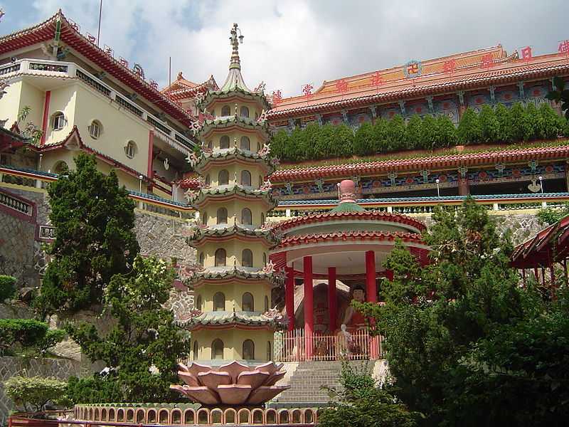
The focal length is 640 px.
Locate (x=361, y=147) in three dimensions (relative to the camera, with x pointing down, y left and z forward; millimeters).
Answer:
(-3532, -4143, 34625)

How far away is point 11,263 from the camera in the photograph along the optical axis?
830 inches

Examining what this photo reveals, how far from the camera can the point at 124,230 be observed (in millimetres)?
20500

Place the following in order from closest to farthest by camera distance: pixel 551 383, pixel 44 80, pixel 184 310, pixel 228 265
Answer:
pixel 551 383
pixel 228 265
pixel 184 310
pixel 44 80

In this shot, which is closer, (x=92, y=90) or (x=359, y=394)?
(x=359, y=394)

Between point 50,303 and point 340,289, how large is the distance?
35.1 ft

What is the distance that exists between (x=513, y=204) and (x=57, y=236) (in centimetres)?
1662

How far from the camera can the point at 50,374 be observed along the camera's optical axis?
16484 millimetres

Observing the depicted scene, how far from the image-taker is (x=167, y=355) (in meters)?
15.4

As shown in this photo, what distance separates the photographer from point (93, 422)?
39.7 feet

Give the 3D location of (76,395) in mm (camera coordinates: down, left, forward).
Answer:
(4165, 4768, 14781)

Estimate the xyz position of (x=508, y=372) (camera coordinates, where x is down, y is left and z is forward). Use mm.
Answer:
(1692, -2388, 6863)

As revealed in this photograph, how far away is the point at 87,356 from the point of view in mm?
16953

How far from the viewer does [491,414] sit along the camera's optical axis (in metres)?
6.81

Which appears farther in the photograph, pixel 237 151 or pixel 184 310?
pixel 184 310

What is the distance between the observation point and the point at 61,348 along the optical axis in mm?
18875

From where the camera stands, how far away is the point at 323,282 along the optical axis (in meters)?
24.6

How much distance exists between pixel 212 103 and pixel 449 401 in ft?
32.9

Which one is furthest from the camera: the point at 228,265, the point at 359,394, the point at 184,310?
the point at 184,310

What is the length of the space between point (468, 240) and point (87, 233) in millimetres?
11496

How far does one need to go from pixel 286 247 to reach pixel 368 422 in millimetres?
10302

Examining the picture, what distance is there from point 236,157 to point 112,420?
625cm

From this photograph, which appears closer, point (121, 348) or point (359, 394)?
point (359, 394)
